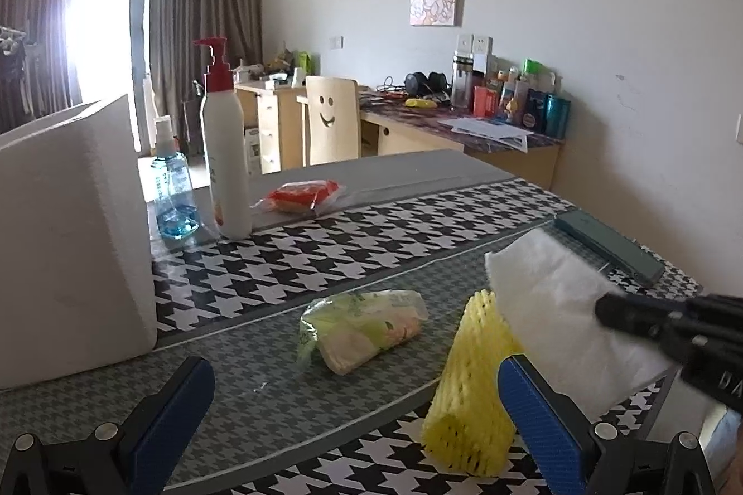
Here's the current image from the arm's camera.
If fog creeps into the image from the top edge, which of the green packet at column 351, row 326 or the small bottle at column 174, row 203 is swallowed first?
the small bottle
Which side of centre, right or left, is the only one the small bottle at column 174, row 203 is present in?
left
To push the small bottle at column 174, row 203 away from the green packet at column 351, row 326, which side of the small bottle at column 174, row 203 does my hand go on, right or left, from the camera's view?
right
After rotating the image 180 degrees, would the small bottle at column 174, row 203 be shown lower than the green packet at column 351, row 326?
yes
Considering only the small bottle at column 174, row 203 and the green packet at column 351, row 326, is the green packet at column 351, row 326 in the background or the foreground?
the foreground
